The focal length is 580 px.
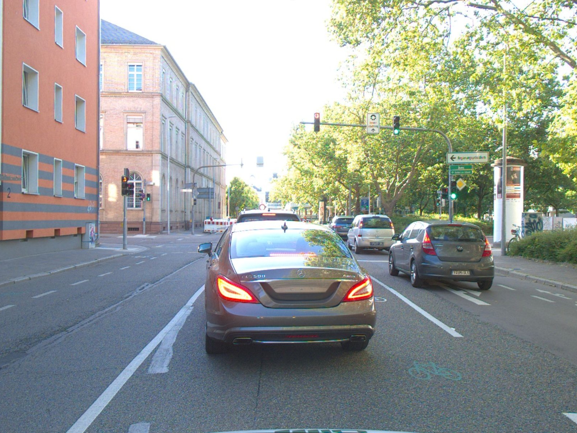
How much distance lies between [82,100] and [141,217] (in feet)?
65.4

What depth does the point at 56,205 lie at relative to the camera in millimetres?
22077

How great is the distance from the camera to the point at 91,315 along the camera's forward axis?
918 centimetres

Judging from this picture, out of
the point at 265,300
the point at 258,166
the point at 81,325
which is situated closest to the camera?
the point at 265,300

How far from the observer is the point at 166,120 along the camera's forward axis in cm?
4676

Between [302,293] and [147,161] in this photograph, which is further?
[147,161]

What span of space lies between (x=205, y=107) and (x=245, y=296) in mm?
63344

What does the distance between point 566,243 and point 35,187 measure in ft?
59.3

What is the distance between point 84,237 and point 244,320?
21890 mm

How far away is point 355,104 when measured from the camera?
159 ft

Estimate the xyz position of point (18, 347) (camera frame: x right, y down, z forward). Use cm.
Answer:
(-324, 150, 701)

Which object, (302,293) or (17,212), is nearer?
(302,293)

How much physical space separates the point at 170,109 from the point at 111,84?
18.5 feet

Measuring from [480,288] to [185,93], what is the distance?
46.5 m

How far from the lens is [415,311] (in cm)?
944

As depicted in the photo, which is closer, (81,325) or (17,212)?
(81,325)

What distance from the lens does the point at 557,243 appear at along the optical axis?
19032mm

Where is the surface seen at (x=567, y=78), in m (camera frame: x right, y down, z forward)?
(7.97, -3.77, 16.60)

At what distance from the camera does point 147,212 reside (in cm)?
4417

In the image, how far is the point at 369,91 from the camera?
53205 millimetres

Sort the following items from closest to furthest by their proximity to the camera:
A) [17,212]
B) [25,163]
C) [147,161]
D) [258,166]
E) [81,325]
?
[81,325], [17,212], [25,163], [147,161], [258,166]

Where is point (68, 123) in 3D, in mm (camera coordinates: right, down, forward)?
(-8810, -3545, 23296)

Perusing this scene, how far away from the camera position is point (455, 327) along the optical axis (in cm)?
819
